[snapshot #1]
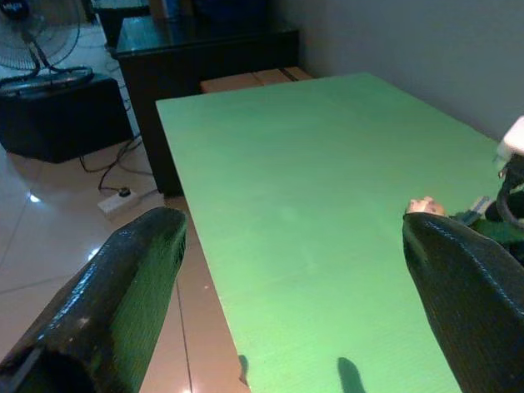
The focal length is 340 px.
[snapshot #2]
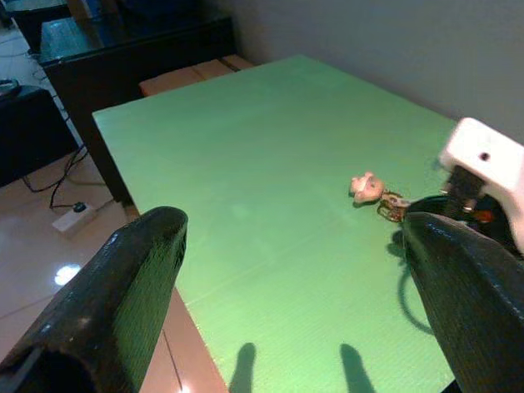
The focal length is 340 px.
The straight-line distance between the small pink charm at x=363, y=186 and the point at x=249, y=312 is 7.4 inches.
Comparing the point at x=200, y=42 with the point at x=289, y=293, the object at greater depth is the point at x=200, y=42.
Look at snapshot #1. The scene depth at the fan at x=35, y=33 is 49.2 inches.
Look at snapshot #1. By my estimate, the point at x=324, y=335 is 10.6 inches from the camera.
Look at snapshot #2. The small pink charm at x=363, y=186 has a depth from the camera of 14.9 inches.
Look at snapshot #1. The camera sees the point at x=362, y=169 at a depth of 17.7 inches.
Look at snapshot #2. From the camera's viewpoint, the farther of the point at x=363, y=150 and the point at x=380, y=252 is the point at x=363, y=150.
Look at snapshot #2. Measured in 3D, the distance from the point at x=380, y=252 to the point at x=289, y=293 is 4.1 inches.
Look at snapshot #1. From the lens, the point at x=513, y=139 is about 9.2 inches away.
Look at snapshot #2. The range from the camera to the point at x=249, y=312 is 11.7 inches.
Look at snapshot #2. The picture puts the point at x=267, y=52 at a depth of 35.6 inches.
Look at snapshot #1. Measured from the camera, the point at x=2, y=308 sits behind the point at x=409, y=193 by 18.4 inches.
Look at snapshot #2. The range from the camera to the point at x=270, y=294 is 12.1 inches.
